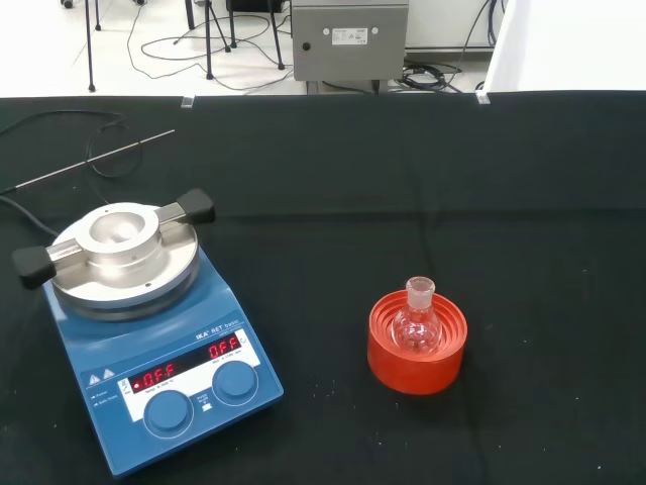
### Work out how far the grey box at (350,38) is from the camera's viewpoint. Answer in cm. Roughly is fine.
233 centimetres

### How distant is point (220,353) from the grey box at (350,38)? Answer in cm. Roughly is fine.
197 centimetres

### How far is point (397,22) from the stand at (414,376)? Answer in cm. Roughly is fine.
198 centimetres

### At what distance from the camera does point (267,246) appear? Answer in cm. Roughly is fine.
76 centimetres

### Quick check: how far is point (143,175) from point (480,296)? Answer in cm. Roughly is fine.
49 centimetres

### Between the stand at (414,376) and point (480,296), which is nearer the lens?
the stand at (414,376)

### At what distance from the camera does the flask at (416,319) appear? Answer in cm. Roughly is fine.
59 centimetres

